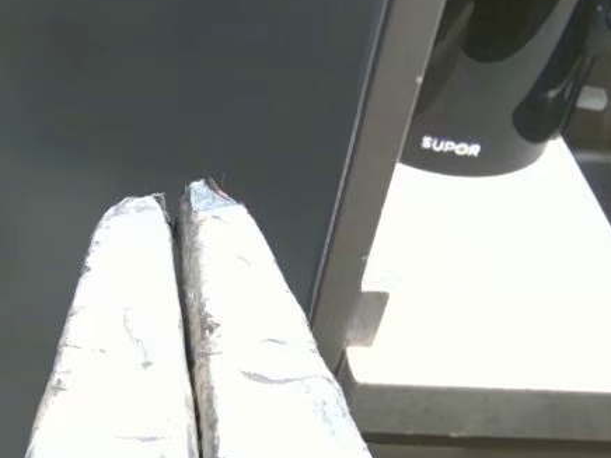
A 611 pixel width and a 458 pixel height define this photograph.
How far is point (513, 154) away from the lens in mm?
575

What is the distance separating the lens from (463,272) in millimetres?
530

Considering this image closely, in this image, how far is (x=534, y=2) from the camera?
1.647ft

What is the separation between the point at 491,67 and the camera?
522mm

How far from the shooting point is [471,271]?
0.533 metres

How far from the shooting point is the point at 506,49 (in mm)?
517

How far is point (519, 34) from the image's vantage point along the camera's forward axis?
51.3cm

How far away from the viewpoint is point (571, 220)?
574 mm
